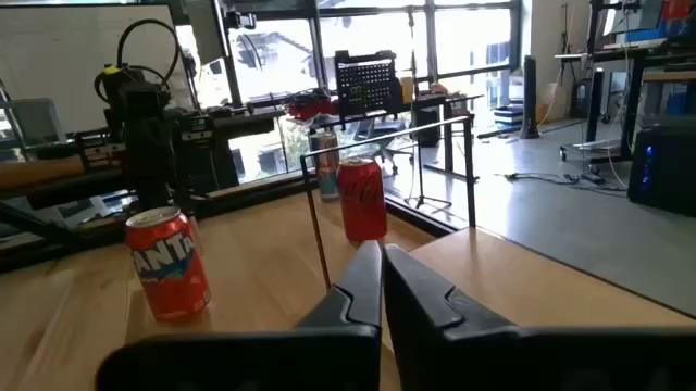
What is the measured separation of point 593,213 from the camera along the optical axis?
7.800 ft

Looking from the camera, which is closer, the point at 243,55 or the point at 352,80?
the point at 352,80

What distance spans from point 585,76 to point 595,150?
2.29 meters

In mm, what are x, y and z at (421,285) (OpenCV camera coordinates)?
(14, 19, 74)

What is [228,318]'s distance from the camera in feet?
1.31

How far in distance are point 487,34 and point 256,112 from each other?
441.9 cm

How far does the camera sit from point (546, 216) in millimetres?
2414

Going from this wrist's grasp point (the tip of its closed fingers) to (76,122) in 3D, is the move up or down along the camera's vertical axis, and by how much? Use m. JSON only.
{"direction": "up", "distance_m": 0.428}

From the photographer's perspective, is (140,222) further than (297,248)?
No

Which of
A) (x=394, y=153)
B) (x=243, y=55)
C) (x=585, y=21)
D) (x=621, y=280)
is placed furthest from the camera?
(x=585, y=21)

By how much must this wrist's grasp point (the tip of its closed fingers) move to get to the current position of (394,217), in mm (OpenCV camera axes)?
(57, 18, 500)

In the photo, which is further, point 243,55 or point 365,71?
point 243,55

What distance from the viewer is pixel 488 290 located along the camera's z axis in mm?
321

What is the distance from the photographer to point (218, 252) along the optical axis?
0.56 m

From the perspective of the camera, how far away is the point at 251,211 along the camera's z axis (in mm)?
725

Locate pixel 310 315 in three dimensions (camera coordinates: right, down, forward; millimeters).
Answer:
(-8, 21, 62)

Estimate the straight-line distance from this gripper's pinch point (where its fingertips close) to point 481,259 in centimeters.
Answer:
29.4

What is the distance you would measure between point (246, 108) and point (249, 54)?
2649mm

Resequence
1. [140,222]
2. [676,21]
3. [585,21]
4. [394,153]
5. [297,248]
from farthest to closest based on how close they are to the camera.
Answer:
[585,21] → [394,153] → [676,21] → [297,248] → [140,222]

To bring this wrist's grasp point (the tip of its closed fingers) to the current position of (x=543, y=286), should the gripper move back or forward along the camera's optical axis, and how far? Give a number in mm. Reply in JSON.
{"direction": "forward", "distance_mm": 209}

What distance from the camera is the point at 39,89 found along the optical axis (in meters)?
1.83

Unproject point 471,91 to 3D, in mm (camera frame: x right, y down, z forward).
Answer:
(1494, -1343, 4512)

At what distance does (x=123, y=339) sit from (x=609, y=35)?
3.83 m

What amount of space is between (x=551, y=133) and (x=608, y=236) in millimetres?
2809

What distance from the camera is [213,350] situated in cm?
3.4

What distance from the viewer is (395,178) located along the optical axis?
364.6 cm

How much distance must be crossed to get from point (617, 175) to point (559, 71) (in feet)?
8.64
